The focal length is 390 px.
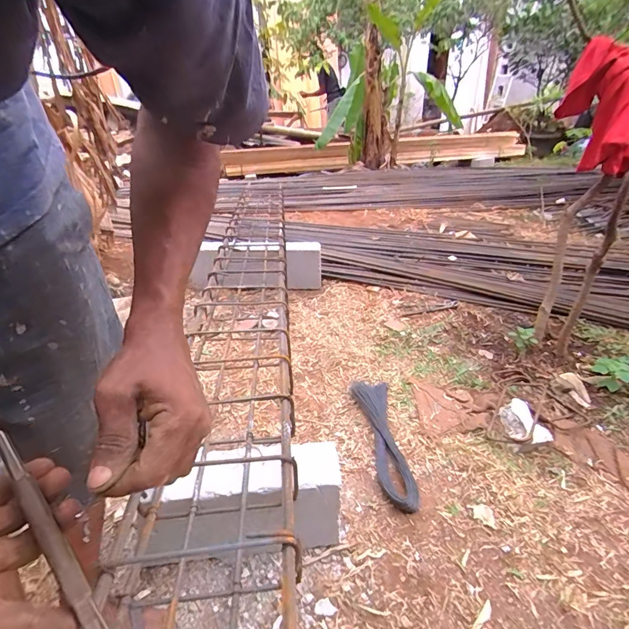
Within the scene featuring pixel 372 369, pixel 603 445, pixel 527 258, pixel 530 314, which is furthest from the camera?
pixel 527 258

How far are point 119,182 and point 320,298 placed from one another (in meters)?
0.967

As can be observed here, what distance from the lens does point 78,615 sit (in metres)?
0.233

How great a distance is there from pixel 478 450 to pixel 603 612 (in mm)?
373

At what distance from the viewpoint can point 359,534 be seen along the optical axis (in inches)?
30.68

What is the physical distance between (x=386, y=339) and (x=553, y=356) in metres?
0.563

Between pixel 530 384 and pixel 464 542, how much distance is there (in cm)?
57.4

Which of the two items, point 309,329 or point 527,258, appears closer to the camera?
point 309,329

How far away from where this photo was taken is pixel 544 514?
2.559ft

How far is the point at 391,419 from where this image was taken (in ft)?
3.496

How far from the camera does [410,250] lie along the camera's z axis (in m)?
2.001

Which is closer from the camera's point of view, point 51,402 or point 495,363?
point 51,402

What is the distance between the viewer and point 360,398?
43.60 inches

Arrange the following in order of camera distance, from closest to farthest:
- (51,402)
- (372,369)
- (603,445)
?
(51,402)
(603,445)
(372,369)

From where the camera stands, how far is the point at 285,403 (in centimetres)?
71.8

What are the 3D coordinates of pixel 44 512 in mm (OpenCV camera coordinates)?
(-171, 126, 250)

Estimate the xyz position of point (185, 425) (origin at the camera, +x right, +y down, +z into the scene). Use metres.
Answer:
(-0.081, 0.071, 0.248)

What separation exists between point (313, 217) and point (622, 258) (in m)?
1.740

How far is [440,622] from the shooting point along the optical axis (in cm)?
63.5

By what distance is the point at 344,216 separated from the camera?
264.3 cm

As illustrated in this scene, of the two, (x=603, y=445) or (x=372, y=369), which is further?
(x=372, y=369)

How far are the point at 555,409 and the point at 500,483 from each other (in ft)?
1.056

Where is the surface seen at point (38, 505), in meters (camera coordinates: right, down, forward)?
(-0.176, 0.122, 0.250)
